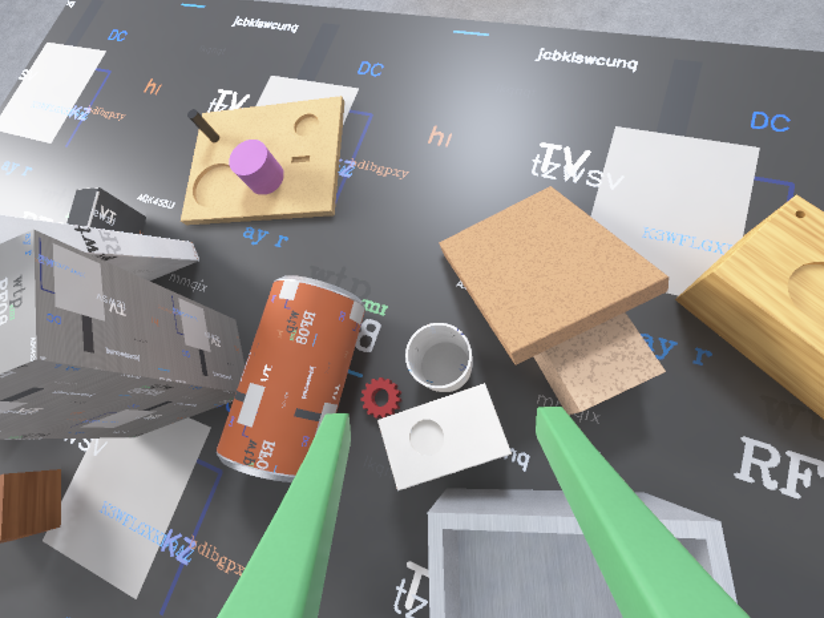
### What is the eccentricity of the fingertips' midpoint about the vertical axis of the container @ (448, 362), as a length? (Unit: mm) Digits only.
45

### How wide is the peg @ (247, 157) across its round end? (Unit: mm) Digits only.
33

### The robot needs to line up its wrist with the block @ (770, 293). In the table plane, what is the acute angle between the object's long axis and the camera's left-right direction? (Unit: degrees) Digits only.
49

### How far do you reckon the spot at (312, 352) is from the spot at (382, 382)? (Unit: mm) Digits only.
60

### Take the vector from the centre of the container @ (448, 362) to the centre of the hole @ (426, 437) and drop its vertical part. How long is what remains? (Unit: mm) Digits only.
48

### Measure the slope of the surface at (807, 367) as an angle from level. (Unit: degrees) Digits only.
90

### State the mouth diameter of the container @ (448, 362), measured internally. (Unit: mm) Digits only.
37

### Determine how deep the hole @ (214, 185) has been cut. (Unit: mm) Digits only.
5

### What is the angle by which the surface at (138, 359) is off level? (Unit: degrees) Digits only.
90

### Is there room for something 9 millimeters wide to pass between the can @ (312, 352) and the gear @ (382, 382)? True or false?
True

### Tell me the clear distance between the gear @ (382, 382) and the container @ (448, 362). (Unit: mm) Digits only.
18

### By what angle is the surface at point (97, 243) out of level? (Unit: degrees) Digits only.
90

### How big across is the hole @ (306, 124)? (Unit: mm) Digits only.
24

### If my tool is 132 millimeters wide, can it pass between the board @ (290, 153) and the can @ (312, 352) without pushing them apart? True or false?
False

